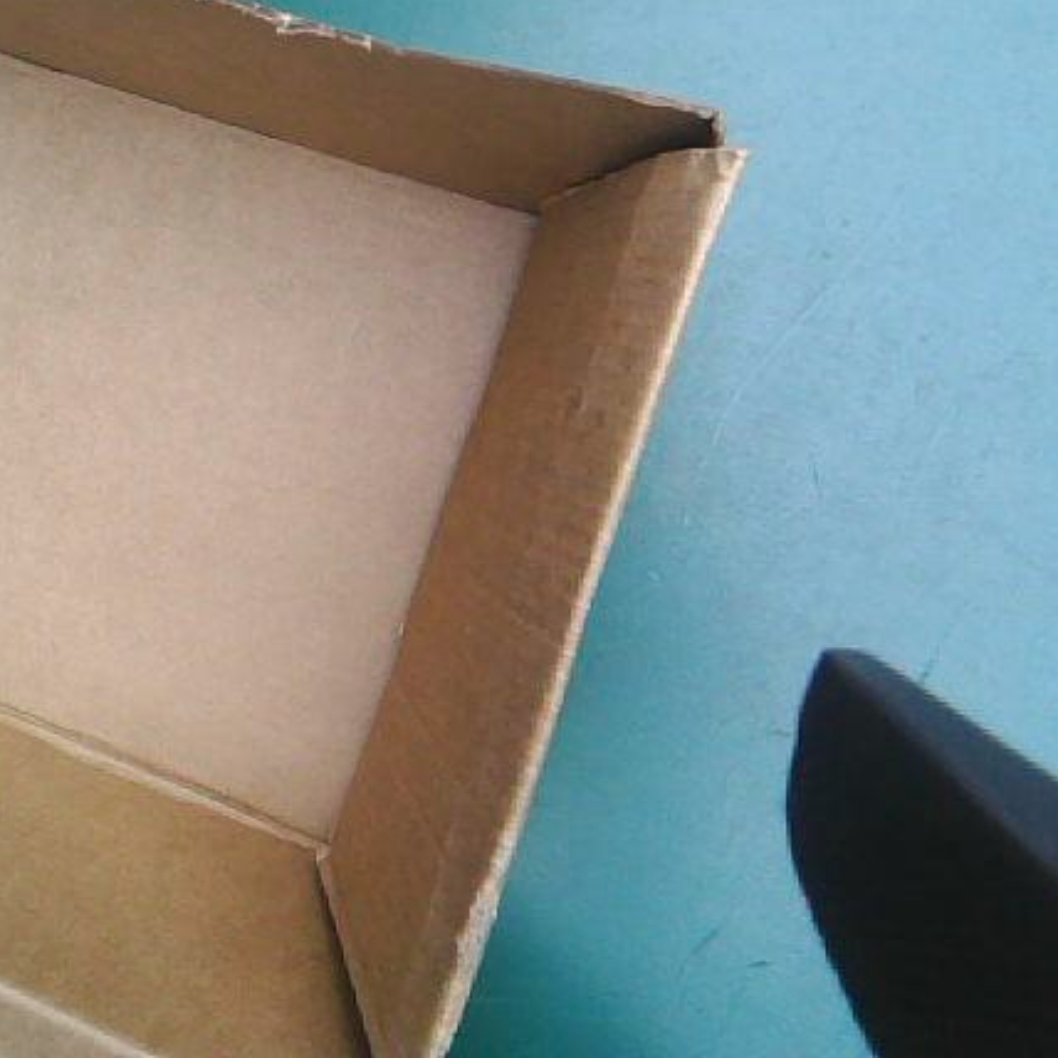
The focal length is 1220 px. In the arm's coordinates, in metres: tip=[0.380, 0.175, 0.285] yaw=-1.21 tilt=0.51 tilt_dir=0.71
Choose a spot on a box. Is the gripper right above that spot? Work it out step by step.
Box: at (186, 352)
Spot straight below the gripper: (481, 640)
Error right in the picture ≈ -0.089 m
Error up in the picture ≈ 0.070 m
Picture right, in the arm's axes = (cos(yaw), sin(yaw)) = (cos(-1.21), sin(-1.21)) = (0.353, -0.936)
Picture up, in the arm's axes = (-sin(yaw), cos(yaw)) = (0.936, 0.353)
Move = error right × picture right + error up × picture up = -0.089 × (0.353, -0.936) + 0.070 × (0.936, 0.353) = (0.034, 0.108) m
New position = tip + move = (0.380, 0.175) + (0.034, 0.108) = (0.414, 0.283) m
Distance to move = √(0.034² + 0.108²) = 0.113 m
Lined up (within 0.02 m)? 0.113 ≥ 0.02, so no
